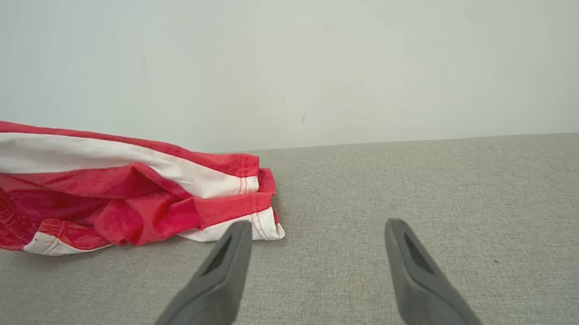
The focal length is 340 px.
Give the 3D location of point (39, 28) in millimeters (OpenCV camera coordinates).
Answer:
(-417, -223, 616)

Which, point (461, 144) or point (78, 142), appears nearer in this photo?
point (78, 142)

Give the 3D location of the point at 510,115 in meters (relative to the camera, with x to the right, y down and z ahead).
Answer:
(0.362, -0.079, 0.521)

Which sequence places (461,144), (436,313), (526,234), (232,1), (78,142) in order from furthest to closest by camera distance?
(232,1) → (461,144) → (78,142) → (526,234) → (436,313)

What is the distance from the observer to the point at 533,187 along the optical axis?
0.285 m

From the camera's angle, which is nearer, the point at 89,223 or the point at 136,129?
the point at 89,223

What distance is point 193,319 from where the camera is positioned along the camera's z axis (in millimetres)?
72

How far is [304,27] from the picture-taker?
1.745 ft

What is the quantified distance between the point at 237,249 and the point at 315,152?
342 millimetres

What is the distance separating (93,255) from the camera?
11.91 inches

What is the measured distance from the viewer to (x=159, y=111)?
640 millimetres

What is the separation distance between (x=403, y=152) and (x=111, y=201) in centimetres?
31.0

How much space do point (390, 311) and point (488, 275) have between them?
7.4 cm

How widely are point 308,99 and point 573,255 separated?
441 millimetres

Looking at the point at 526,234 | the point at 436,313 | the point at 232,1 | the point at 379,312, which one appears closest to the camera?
the point at 436,313

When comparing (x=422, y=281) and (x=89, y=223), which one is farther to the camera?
(x=89, y=223)

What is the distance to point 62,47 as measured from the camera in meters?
0.623

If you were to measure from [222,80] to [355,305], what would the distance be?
1.556 feet

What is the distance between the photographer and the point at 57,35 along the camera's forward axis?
0.616 metres

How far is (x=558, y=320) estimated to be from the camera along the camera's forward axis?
0.172 m

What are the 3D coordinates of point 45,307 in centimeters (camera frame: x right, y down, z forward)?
(-18.4, 11.0, 25.9)

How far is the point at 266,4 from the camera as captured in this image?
53.0cm

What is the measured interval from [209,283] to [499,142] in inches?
16.24
